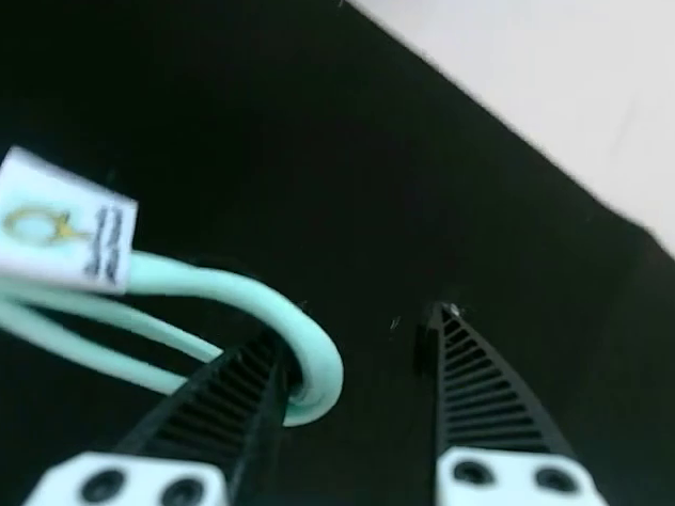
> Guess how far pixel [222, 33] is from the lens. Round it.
Approx. 33 cm
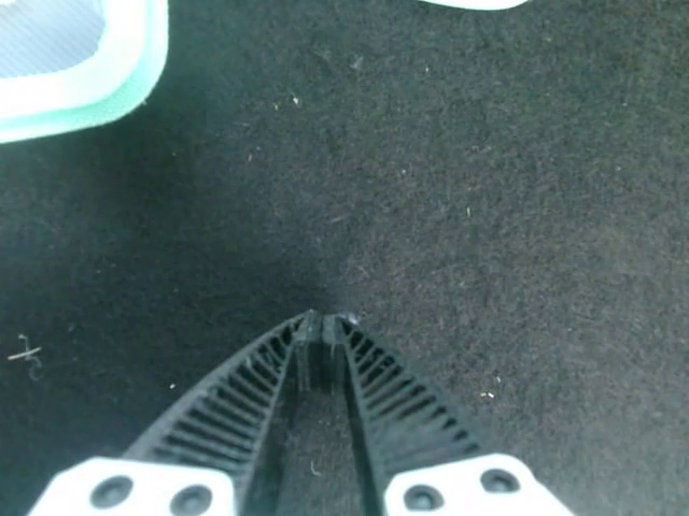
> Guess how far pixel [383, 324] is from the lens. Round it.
Approx. 16 cm
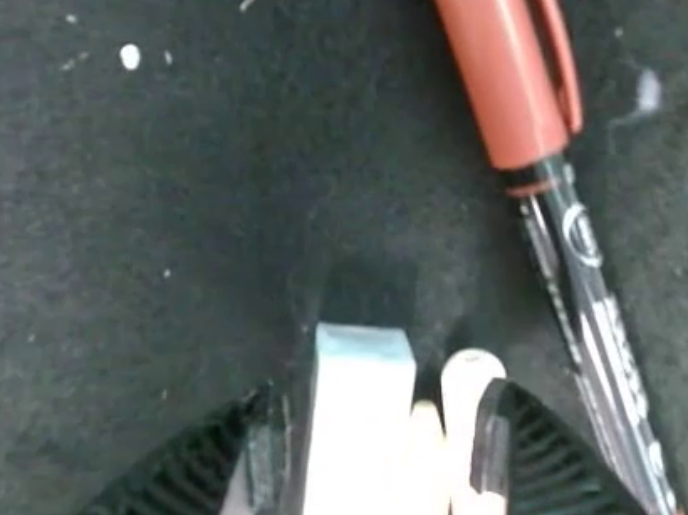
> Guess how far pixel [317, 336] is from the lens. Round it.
Approx. 14 cm
